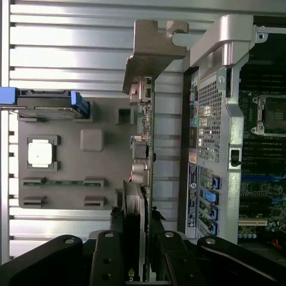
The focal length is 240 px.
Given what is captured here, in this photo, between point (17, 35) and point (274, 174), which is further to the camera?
point (274, 174)

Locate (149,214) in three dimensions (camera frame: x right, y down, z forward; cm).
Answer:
(0.4, 3.8, 12.5)

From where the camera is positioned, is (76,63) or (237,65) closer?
(237,65)

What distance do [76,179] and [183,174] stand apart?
0.656ft

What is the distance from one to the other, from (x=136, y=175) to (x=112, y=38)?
360mm

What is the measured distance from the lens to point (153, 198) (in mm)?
453

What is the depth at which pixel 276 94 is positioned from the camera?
1.470ft

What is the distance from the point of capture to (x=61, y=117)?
1.259 ft

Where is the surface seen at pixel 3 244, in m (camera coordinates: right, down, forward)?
(-0.266, 0.194, 0.421)

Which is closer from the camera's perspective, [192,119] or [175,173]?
[192,119]

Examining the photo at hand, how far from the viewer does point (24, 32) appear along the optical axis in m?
0.41

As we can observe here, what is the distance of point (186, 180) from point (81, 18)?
0.36 metres

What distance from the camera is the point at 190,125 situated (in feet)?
1.42

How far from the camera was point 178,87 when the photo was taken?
1.477ft

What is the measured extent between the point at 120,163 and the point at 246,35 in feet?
0.91

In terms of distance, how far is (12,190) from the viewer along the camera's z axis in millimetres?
421

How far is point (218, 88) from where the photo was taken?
0.986 ft

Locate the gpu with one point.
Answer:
(147, 155)
